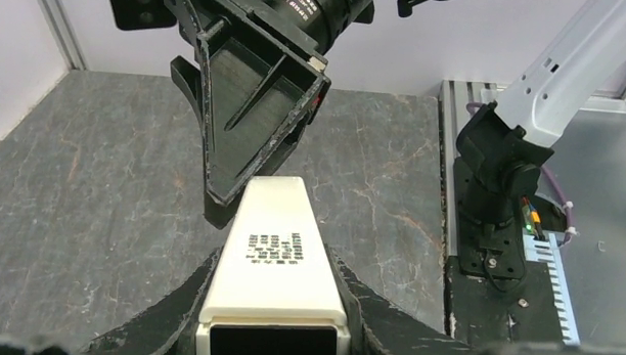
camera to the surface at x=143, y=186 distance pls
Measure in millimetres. 626 mm
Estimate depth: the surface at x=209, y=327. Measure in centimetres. 8.0 cm
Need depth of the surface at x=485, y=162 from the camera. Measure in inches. 19.2 in
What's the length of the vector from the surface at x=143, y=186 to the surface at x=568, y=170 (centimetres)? 60.6 cm
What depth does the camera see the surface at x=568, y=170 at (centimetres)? 64.6 cm
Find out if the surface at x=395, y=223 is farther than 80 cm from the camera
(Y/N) N
